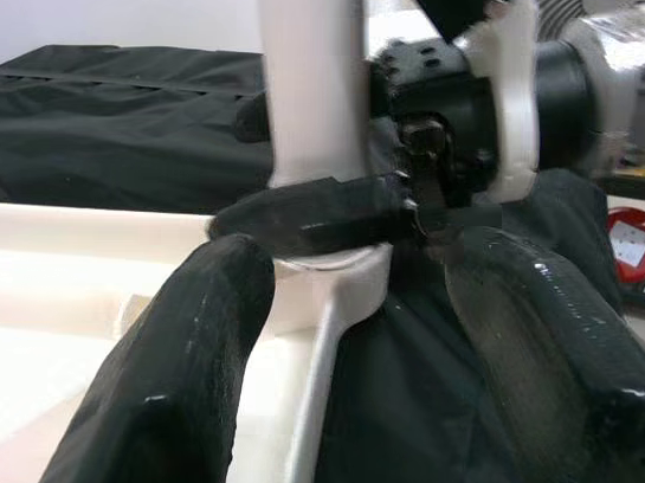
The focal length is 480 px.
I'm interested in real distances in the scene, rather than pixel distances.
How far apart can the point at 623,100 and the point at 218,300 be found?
15.7 centimetres

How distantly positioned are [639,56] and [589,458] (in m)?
0.148

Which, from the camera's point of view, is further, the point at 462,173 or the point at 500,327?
the point at 462,173

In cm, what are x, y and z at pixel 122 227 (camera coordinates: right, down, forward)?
(-10.1, -0.7, 24.1)

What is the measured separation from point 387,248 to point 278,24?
3.81 inches

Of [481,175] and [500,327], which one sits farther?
[481,175]

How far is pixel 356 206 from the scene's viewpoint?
17.4 cm

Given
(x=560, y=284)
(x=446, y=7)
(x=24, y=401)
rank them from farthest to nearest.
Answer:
(x=24, y=401)
(x=446, y=7)
(x=560, y=284)

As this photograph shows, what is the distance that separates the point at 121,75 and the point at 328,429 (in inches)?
16.41

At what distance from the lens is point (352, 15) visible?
181 mm

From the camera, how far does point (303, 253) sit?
178 millimetres

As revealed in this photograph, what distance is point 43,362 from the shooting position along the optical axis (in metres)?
0.216

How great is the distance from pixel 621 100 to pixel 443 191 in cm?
6.5

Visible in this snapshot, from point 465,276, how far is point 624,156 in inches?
4.80

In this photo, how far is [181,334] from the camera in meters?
0.062

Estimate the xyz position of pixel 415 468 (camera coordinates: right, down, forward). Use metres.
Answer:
(0.031, 0.075, 0.163)

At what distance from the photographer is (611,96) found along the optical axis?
16.0cm

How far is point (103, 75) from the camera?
46.6 centimetres

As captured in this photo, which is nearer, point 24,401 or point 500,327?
point 500,327

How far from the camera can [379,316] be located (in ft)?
0.695

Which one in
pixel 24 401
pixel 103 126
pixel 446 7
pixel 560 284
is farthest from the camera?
pixel 103 126

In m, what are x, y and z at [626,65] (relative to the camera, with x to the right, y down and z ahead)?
(0.099, -0.057, 0.156)

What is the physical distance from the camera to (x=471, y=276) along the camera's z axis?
88mm
